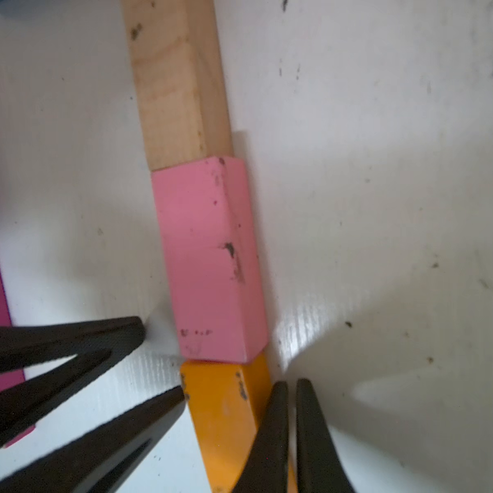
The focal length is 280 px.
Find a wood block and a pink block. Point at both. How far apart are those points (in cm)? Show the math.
Wood block: pixel (171, 28), depth ~ 8.1 cm
Pink block: pixel (201, 190), depth ~ 8.4 cm
Gap in the image plane ~ 4.5 cm
Depth gap = 8.4 - 8.1 = 0.3 cm
Total distance = sqrt(gap in the image plane**2 + depth gap**2) = sqrt(4.5**2 + 0.3**2) = 4.5 cm
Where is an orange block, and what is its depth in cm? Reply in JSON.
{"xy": [228, 391], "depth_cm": 8.7}
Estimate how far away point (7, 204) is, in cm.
14.8
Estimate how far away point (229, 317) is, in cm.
8.5
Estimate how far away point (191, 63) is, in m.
0.080
